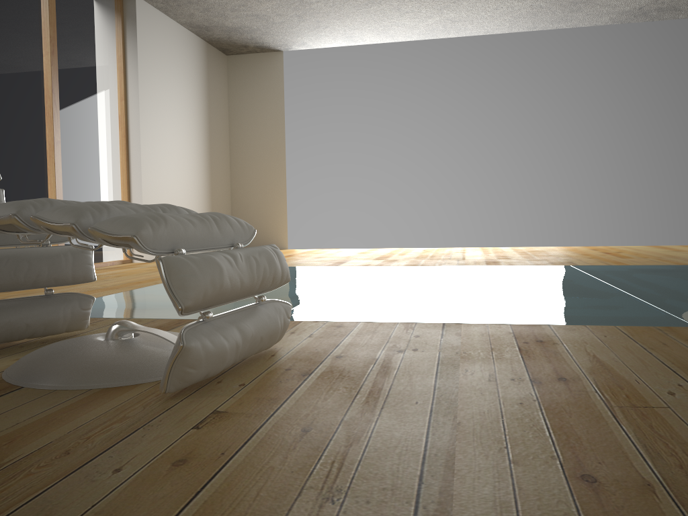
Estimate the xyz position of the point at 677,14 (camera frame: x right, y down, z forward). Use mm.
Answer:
(3518, -2380, 6281)

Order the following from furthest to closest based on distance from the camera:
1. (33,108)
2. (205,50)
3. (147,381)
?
(205,50) → (33,108) → (147,381)

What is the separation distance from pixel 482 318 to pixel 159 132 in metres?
4.54

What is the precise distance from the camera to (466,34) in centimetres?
683

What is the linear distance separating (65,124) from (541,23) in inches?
194

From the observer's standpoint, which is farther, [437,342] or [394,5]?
[394,5]

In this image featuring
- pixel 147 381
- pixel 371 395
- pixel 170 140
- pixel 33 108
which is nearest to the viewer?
pixel 371 395

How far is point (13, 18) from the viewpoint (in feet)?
13.7

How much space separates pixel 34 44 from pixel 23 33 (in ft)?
0.38

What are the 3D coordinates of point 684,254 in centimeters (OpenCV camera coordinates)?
(291, 13, 508)

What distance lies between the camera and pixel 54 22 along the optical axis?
179 inches

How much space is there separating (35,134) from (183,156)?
2.02m

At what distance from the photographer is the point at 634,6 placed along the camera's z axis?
6.01 metres

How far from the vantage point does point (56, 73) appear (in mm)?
4562

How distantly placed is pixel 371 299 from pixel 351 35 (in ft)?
15.8

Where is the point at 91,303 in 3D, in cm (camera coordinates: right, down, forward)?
(-84, 21, 199)

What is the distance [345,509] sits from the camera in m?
0.76

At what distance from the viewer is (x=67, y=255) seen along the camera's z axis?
1890 millimetres

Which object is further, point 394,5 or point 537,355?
point 394,5

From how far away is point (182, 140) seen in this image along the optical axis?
629cm

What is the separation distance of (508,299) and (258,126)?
5.43 meters

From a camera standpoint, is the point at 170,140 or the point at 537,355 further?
the point at 170,140

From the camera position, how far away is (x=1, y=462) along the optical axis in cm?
94
